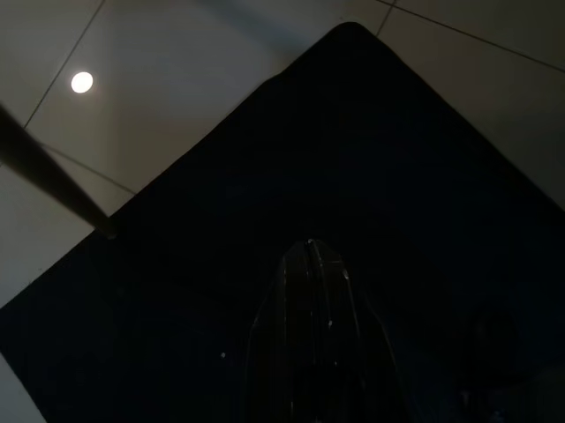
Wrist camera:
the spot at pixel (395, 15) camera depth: 0.741 metres.
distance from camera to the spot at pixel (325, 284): 0.083 metres.
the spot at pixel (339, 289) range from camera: 0.084 metres.
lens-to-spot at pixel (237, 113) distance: 0.692 metres.
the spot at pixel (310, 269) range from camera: 0.081 metres.
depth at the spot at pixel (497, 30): 0.824 metres.
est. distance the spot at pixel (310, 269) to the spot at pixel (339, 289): 0.009 metres.
